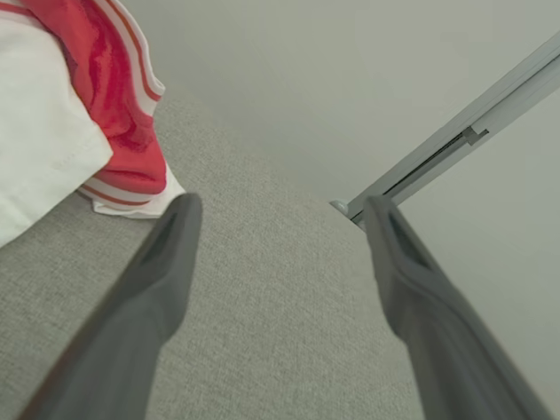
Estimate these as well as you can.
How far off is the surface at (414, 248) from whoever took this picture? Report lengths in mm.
85 millimetres
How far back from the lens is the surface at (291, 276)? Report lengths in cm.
31.5 centimetres
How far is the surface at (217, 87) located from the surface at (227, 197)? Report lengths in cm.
42.0 centimetres
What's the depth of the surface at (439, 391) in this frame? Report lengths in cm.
6.7 centimetres
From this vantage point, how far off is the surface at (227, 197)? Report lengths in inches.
12.8 inches
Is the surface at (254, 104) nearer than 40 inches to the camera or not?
yes
